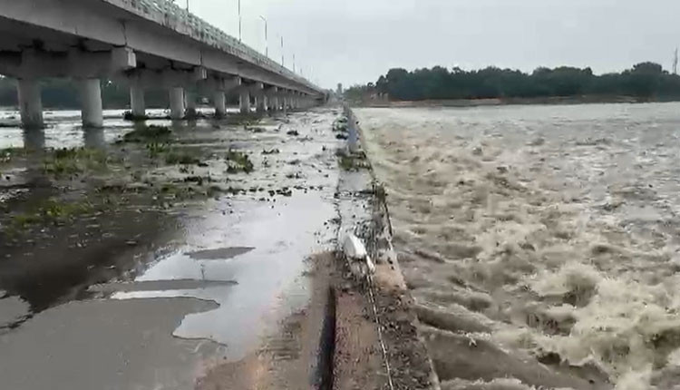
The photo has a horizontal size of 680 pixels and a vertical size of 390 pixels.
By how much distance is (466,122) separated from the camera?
4653 cm

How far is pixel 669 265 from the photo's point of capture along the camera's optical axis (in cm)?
735

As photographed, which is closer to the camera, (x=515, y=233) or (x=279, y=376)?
(x=279, y=376)

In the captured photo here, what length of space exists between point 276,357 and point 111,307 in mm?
1807

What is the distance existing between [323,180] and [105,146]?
1190cm

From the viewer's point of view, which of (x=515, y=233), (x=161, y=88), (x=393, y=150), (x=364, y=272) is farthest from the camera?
(x=161, y=88)

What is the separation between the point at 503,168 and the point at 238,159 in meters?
7.08

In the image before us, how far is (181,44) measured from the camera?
36.1m

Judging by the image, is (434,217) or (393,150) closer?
(434,217)

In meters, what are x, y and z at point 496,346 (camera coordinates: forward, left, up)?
(4.79, -1.19, -1.16)

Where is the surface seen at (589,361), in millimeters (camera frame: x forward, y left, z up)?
(4680, -1860, -1239)

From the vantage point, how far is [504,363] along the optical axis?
4.54m

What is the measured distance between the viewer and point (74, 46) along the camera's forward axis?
3145 centimetres

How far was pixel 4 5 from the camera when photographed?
1791 centimetres

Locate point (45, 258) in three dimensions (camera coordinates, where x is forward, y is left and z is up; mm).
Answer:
(6438, 3013, -655)

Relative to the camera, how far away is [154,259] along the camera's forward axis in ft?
21.1

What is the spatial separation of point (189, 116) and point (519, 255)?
49.2m

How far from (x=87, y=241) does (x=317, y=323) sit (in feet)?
12.7

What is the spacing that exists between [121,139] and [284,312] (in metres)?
21.7

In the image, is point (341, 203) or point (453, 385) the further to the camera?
point (341, 203)

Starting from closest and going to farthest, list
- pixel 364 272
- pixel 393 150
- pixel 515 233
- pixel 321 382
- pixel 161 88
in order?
pixel 321 382 → pixel 364 272 → pixel 515 233 → pixel 393 150 → pixel 161 88

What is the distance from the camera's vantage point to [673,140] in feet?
88.9

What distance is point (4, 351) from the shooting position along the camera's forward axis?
4180 millimetres
